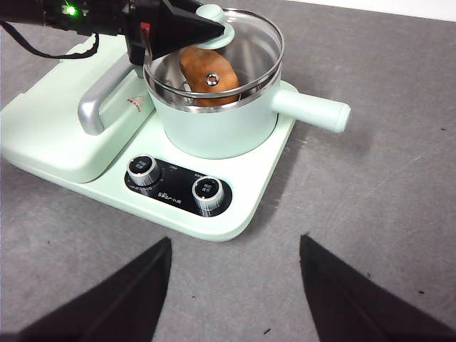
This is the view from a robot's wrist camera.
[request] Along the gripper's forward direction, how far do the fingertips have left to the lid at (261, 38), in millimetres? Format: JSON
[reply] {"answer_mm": 300}
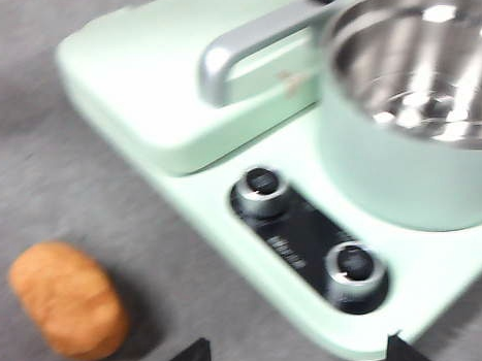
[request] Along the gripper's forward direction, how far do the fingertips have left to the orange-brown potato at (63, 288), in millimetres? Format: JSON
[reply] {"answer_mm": 159}
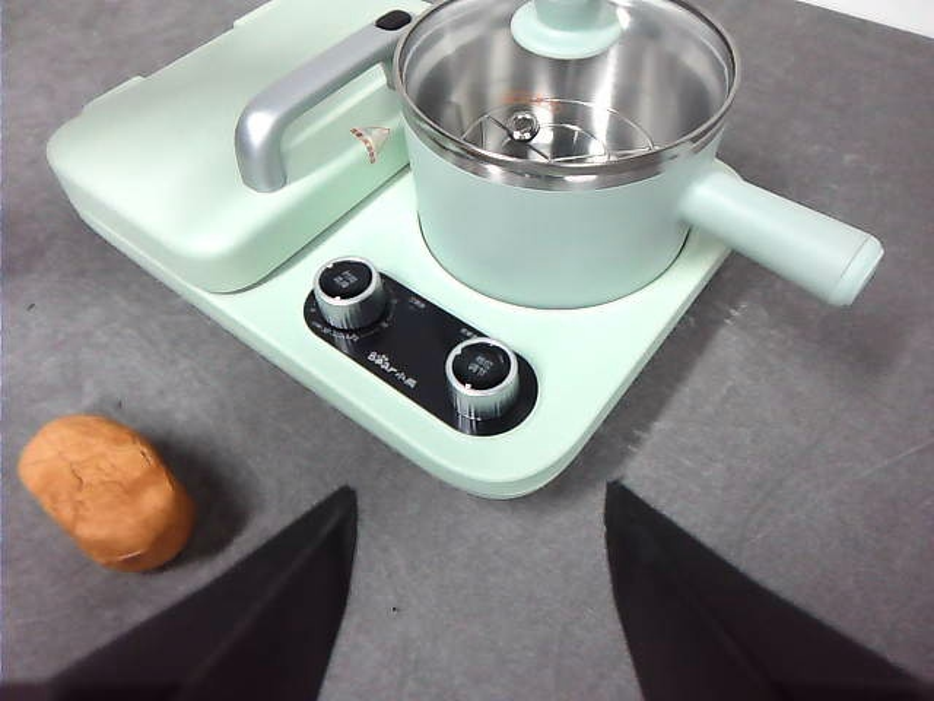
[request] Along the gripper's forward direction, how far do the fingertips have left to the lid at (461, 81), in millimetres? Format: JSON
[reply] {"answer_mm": 261}
